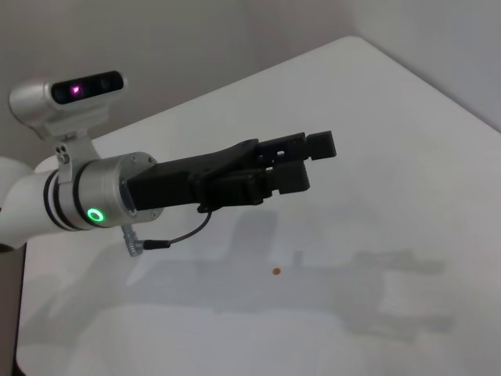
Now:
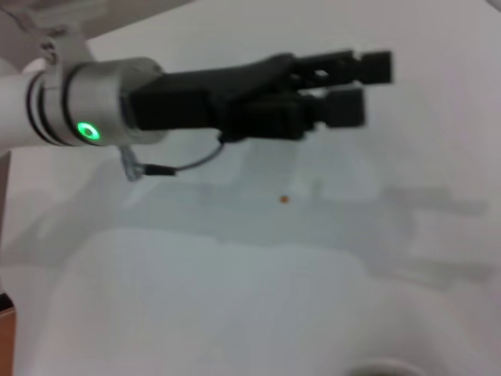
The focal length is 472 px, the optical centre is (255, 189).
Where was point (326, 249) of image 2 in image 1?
[309, 311]
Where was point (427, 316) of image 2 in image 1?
[400, 366]
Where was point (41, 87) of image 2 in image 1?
[56, 183]
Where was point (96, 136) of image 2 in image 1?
[102, 219]
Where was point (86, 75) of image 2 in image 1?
[93, 170]
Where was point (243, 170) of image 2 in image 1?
[233, 244]
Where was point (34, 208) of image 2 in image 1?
[46, 291]
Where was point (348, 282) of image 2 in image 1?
[329, 340]
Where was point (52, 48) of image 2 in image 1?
[64, 150]
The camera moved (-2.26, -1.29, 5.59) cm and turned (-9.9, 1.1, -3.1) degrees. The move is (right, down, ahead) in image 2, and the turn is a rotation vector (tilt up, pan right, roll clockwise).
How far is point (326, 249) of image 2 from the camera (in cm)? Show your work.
Same point in image 1: (309, 311)
Lens distortion: small
With the camera's turn undone = (309, 311) rotated by (9.9, -1.1, 3.1) degrees = (294, 229)
Parallax in x = 294 - 326 = -32 px
Pixels from centre = 294 - 255 = 39 px
Depth = (focal length · move right - pixels from centre · move ahead) / parallax = (472 · (-2.26) - 39 · 5.59) / (-32) = (-1066.72 - 218.01) / (-32) = -1284.73 / (-32) = 40.1 cm
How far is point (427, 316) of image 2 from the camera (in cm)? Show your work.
Same point in image 1: (400, 366)
Lens distortion: small
With the camera's turn undone = (400, 366) rotated by (9.9, -1.1, 3.1) degrees = (376, 284)
Parallax in x = 376 - 427 = -51 px
Pixels from centre = 376 - 255 = 121 px
Depth = (focal length · move right - pixels from centre · move ahead) / parallax = (472 · (-2.26) - 121 · 5.59) / (-51) = (-1066.72 - 676.39) / (-51) = -1743.11 / (-51) = 34.2 cm
